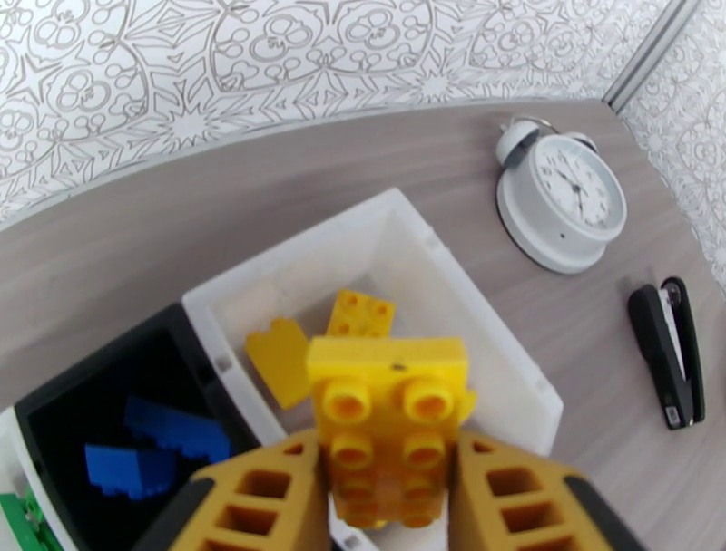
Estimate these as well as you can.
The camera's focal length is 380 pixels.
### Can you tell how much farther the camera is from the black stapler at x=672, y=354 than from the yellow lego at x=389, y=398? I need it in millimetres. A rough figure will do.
179 mm

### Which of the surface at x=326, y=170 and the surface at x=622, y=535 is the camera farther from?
the surface at x=326, y=170

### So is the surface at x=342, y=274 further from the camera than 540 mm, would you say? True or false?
false

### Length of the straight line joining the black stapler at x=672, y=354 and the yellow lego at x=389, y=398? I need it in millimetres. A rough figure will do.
318 mm

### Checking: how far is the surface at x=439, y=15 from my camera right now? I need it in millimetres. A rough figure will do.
278 mm

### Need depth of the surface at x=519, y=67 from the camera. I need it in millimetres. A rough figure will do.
373 mm

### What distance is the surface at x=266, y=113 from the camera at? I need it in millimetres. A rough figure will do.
310 mm

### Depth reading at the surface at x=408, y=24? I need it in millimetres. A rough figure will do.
276 mm

